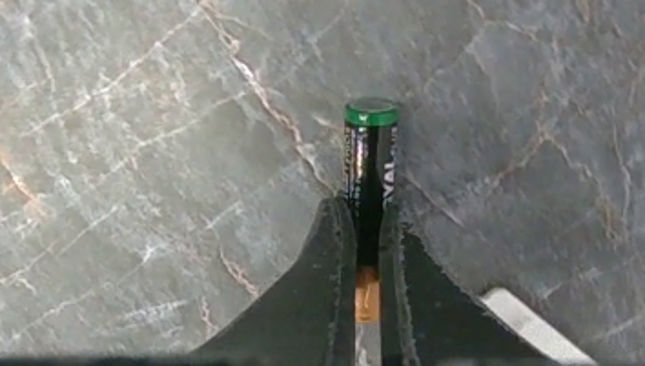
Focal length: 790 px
[request] When you look at this picture and think about how far things are from the camera, which would you say is nearer, the surface at (356, 226) or the surface at (582, 232)? Use a full sentence.
[reply] In the comparison between the surface at (356, 226) and the surface at (582, 232), the closer to the camera is the surface at (356, 226).
[request] Can you tell how far the surface at (523, 159) is from the camera? A rough figure will do. Use a full sentence.
[reply] Relative to the camera, the surface at (523, 159) sits at a depth of 15 cm.
[request] Depth of the surface at (245, 124) from the viewer? A rough figure will do. Use a full sentence.
[reply] From the viewpoint of this photo, the surface at (245, 124) is 15 cm away.
[request] please estimate depth for the surface at (456, 77)
A rough figure will do. Use a full sentence.
[reply] The picture puts the surface at (456, 77) at a depth of 14 cm.
[request] Would the surface at (188, 46) be more than 6 cm from the camera in this shot? Return a boolean.
[reply] true
